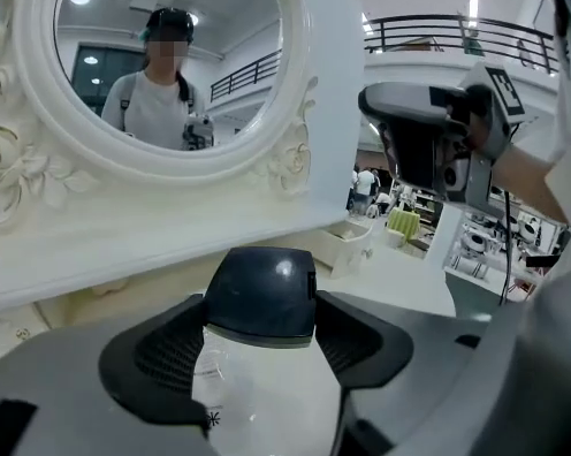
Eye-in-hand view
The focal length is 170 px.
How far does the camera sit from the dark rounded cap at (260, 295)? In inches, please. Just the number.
3.2
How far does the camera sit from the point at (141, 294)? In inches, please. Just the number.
7.2
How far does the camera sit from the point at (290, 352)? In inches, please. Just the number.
6.7
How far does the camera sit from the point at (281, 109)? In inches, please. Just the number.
12.2
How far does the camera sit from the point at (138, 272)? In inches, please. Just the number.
4.8
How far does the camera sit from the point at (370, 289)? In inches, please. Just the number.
12.0
